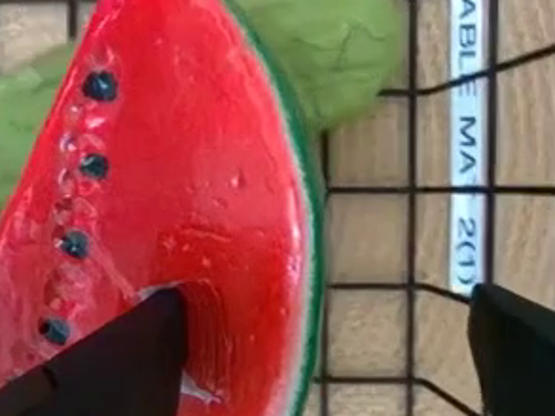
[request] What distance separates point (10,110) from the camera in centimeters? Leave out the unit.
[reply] 15.1
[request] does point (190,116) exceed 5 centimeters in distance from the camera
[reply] yes
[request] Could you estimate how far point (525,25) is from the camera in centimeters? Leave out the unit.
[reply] 18.0
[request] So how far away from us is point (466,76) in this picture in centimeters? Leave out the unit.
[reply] 17.9
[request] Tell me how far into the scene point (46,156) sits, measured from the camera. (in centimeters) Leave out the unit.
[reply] 10.7
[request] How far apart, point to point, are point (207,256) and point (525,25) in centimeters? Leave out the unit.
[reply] 13.0
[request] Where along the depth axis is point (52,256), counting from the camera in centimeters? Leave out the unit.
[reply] 10.7
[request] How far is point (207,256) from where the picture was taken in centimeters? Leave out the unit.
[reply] 10.3
